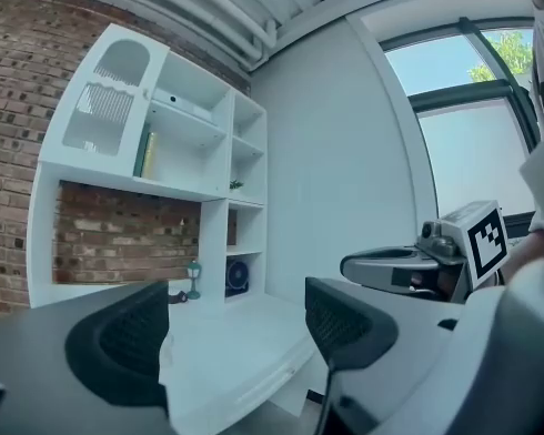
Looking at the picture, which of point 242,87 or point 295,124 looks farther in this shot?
point 242,87

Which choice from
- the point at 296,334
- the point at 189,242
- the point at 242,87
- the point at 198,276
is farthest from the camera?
the point at 242,87

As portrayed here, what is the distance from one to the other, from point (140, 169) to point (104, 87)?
34.4 cm

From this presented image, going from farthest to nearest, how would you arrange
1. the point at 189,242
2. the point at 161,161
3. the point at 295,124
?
the point at 295,124 → the point at 189,242 → the point at 161,161

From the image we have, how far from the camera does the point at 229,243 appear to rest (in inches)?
43.21

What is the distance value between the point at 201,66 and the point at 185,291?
5.429 ft

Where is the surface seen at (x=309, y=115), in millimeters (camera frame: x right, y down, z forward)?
(279, -694, 1052)

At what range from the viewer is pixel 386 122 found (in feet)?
2.578

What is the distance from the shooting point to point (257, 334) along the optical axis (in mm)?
579

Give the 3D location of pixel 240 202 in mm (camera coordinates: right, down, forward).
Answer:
(-159, -75, 835)

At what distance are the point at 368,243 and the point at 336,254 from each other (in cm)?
16.8

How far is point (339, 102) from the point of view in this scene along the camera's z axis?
0.937m

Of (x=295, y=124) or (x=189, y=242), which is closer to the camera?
(x=189, y=242)

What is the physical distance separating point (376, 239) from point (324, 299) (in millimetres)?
886

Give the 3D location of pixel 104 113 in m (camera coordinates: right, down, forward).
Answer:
(-0.540, -0.340, 0.322)

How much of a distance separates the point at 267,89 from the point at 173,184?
4.413 ft

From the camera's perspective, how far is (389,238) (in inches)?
30.37

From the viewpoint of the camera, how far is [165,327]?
69 mm

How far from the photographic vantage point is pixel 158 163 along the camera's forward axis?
0.700m

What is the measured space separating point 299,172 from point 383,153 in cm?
49.8

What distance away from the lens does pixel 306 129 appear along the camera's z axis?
1.055 m

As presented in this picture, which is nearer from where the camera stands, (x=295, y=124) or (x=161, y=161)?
(x=161, y=161)

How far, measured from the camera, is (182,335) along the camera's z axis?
18.97 inches
